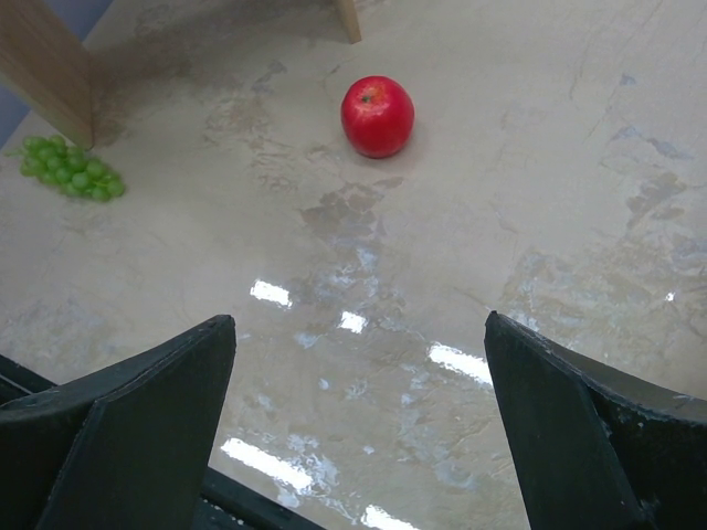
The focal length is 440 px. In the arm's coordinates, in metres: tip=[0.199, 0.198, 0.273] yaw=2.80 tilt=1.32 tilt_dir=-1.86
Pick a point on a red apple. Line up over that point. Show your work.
Red apple: pixel (377, 105)
Where the gripper would land: (420, 414)
Gap right in the picture ~ -0.021 m
Gap up in the picture ~ 0.281 m
Picture right, in the arm's axes = (cos(yaw), sin(yaw)) = (cos(2.80), sin(2.80)) = (-0.942, 0.335)
Picture up, in the arm's axes = (-sin(yaw), cos(yaw)) = (-0.335, -0.942)
Move = gap right * picture right + gap up * picture up = -0.021 * (-0.942, 0.335) + 0.281 * (-0.335, -0.942) = (-0.074, -0.272) m
New position = tip + move = (0.199, 0.198) + (-0.074, -0.272) = (0.125, -0.074) m
Length of the move = sqrt((-0.074)**2 + (-0.272)**2) = 0.282 m
Already lined up (within 0.02 m)? 0.282 >= 0.02, so no
